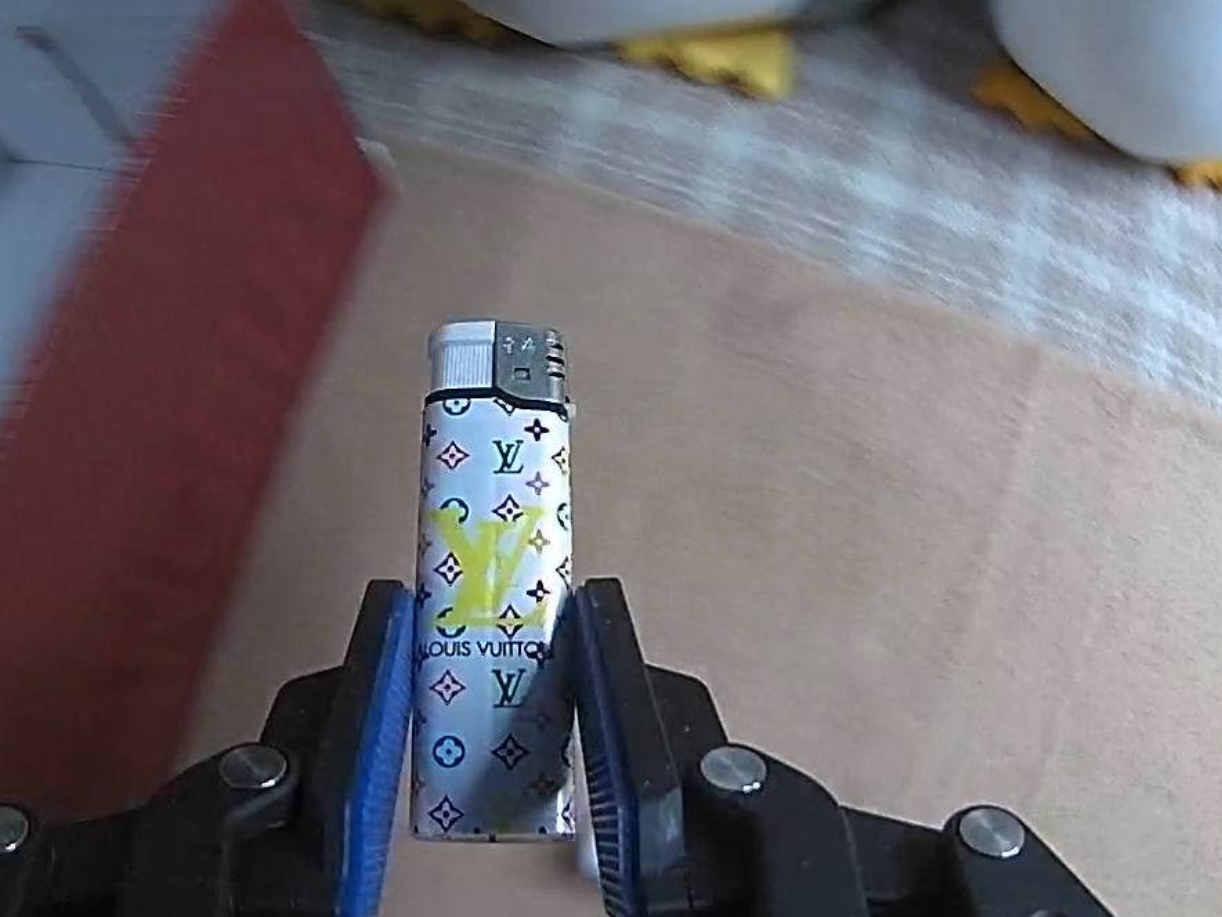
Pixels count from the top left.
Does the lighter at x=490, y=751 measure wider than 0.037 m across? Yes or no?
No.
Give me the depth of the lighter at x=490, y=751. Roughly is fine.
11 cm.
